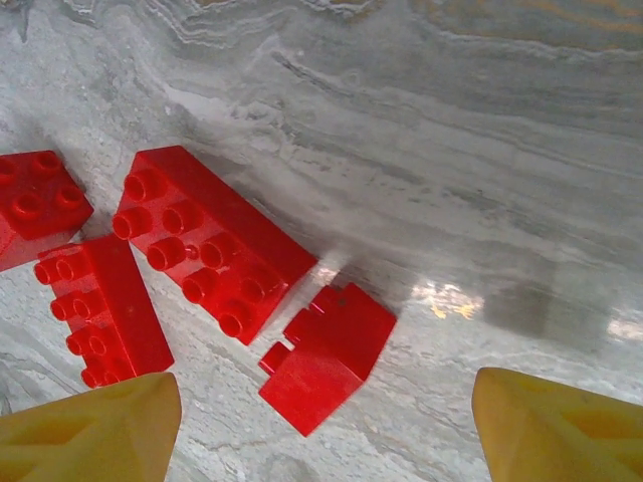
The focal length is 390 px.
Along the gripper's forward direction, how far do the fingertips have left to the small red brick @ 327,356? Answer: The small red brick @ 327,356: 8 millimeters.
